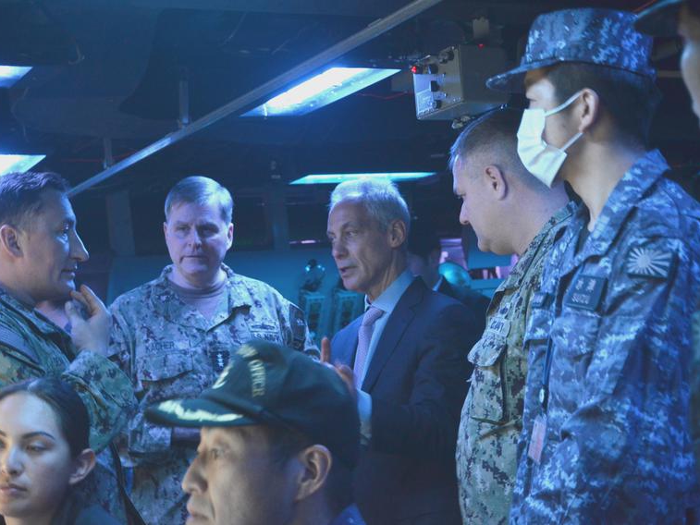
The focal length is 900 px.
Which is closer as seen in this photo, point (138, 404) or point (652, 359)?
point (652, 359)

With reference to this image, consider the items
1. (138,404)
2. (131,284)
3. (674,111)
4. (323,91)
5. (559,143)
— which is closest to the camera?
(559,143)

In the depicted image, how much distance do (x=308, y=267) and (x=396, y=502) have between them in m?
5.88

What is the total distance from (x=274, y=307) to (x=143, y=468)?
0.81 metres

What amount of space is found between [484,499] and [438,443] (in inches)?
17.9

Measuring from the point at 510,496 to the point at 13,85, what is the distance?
3113 millimetres

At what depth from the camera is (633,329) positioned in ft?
5.48

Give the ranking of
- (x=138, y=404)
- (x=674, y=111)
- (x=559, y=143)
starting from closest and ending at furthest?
(x=559, y=143), (x=138, y=404), (x=674, y=111)

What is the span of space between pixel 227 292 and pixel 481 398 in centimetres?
149

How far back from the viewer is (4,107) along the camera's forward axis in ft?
17.8

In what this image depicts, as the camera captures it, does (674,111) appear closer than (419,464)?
No

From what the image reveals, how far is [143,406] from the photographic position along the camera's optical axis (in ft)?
10.7

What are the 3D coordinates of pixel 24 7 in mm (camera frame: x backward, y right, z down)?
(-3596, -1307, -1023)

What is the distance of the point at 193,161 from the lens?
7.33m

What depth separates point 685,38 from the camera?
1.26 meters

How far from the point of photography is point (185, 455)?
3.14 meters

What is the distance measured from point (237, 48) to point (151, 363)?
1856 millimetres

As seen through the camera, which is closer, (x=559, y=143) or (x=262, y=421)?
(x=262, y=421)

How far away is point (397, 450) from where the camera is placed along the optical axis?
2.59 m

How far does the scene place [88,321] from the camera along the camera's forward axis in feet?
9.49

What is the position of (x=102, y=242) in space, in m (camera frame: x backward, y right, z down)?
(-8.29, -2.30, -0.18)

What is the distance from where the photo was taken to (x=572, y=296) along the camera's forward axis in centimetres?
183

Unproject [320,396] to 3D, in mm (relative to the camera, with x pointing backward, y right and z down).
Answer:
(-1659, -55, 249)
